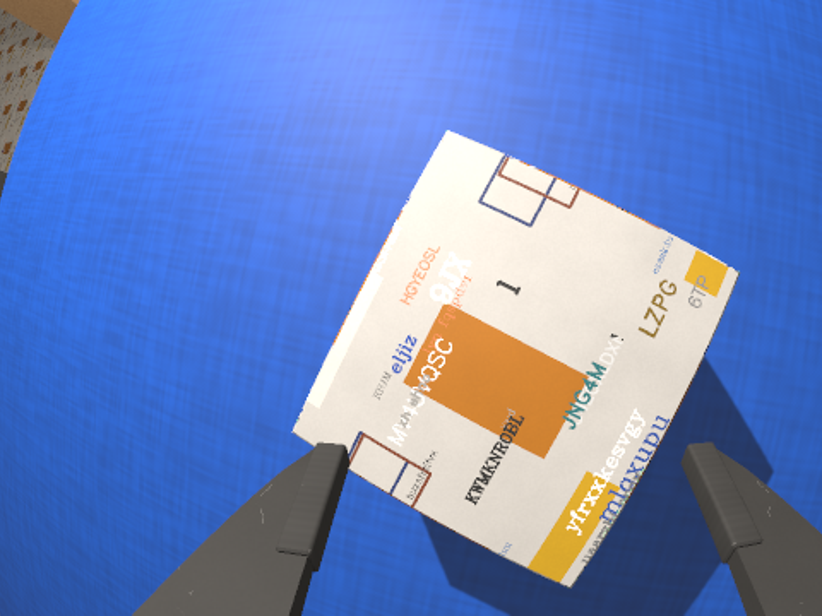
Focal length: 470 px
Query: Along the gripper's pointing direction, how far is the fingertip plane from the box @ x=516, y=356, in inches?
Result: Approximately 1.6 in.
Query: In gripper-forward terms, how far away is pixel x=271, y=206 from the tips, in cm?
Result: Close to 17.4 cm.
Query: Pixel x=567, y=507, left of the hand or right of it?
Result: right
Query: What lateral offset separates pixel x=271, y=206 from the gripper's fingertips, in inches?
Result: Approximately 5.2 in left.
